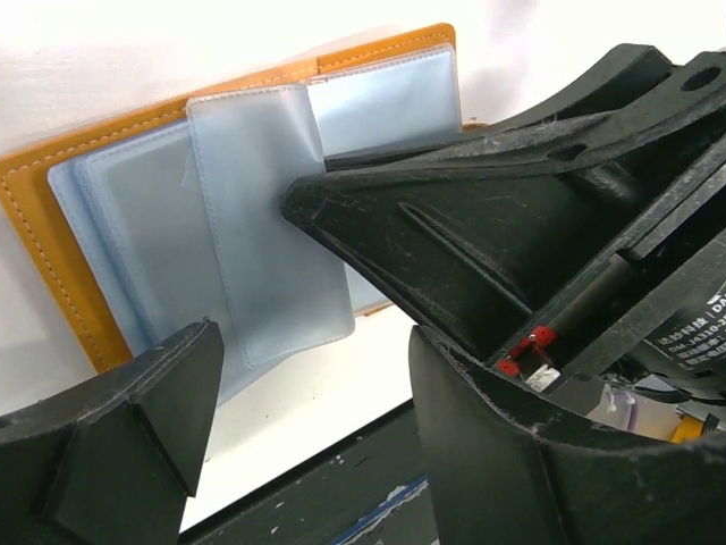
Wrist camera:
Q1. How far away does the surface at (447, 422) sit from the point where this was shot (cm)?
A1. 9.8 centimetres.

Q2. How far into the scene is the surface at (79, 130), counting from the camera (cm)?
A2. 12.4 centimetres.

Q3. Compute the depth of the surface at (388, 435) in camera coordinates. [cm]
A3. 26.6 centimetres.

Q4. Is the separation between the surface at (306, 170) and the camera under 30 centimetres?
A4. Yes.

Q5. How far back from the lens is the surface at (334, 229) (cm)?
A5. 14.8 centimetres.

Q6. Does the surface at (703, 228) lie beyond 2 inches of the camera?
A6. Yes.

